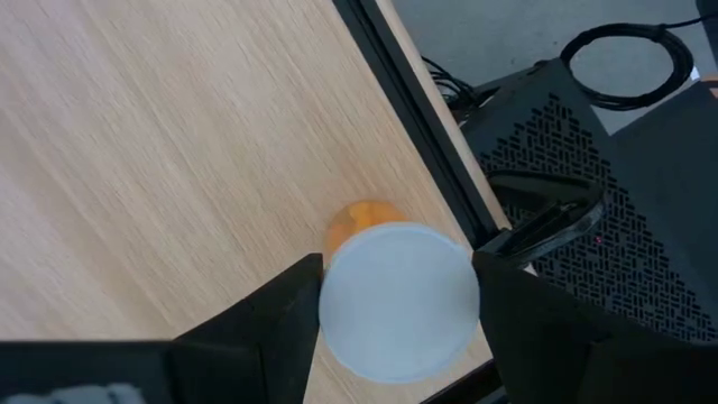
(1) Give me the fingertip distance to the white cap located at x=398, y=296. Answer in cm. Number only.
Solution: 1.3
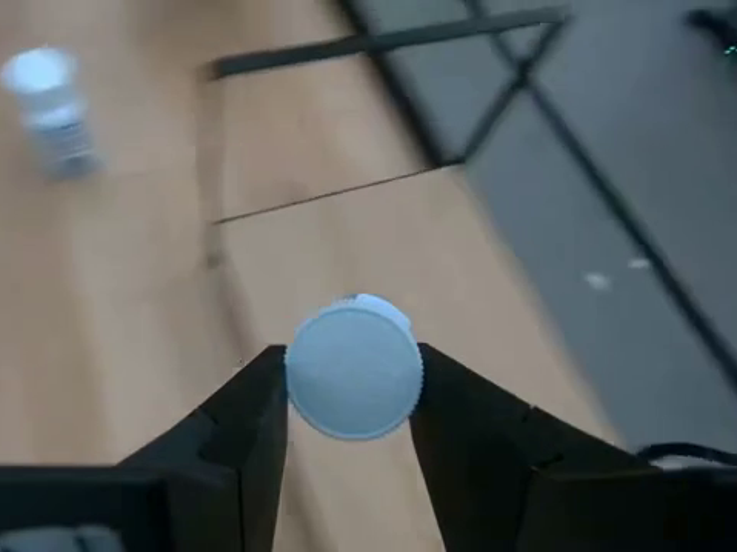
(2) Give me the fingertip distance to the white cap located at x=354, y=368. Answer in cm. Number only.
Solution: 1.6
